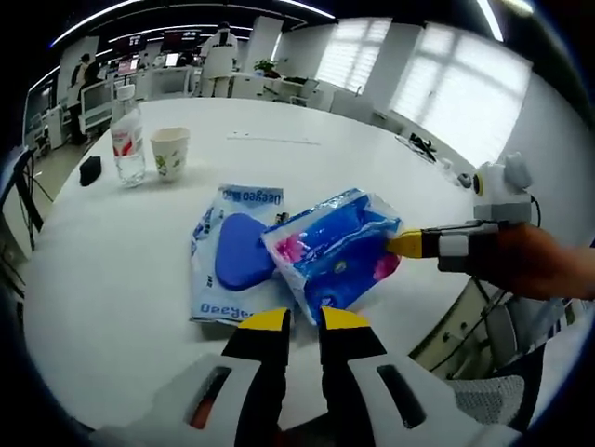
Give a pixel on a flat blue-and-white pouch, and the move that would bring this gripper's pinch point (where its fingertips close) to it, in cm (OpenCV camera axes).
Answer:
(228, 256), offset (-8.7, -1.0, 9.3)

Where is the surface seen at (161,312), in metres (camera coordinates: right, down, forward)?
(-0.150, 0.094, 0.149)

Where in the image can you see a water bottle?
[128, 140]

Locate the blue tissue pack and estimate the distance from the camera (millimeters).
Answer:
(335, 251), 159 millimeters

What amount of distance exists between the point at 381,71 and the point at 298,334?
3.639 metres

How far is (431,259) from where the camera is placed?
34.6cm

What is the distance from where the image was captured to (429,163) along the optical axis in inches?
44.27

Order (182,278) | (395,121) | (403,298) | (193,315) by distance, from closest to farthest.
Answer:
1. (193,315)
2. (182,278)
3. (403,298)
4. (395,121)

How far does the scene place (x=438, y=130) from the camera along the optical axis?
1904 millimetres

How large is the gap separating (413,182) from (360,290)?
2.035ft

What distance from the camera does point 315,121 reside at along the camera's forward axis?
2.753 feet

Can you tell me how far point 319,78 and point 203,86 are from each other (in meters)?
2.974

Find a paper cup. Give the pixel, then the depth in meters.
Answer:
(169, 152), 0.246 meters

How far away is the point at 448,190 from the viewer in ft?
2.660

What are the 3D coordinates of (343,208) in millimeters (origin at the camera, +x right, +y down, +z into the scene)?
(35, -13, 174)

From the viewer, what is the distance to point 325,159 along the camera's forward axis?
0.524 meters

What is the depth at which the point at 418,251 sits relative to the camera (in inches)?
6.91

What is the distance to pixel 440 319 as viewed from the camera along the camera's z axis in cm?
23.9

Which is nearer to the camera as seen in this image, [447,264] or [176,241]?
[447,264]

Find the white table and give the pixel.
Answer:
(121, 279)

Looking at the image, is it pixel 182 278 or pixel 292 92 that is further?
pixel 292 92

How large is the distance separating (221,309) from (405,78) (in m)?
3.332
